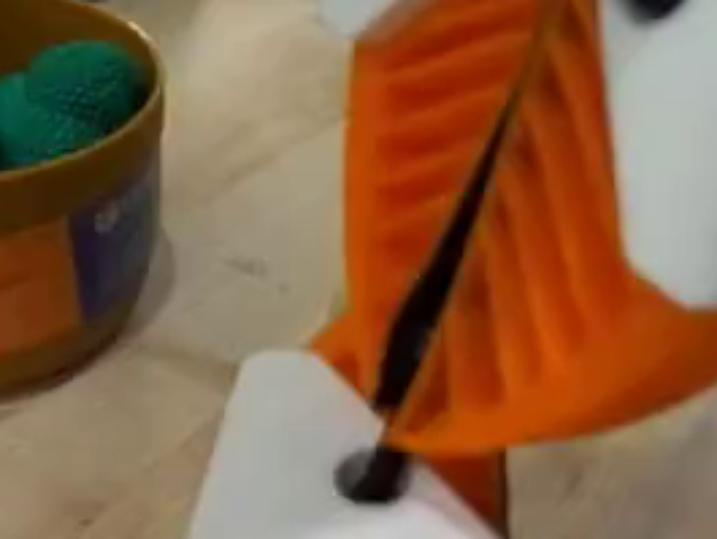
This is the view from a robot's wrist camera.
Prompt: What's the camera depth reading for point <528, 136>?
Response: 13.8 centimeters.

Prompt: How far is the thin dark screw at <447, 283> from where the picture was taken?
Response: 16.0 centimeters.

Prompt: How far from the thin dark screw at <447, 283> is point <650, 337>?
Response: 4.7 centimeters.

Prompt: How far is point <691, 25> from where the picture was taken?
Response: 10.4 centimeters.

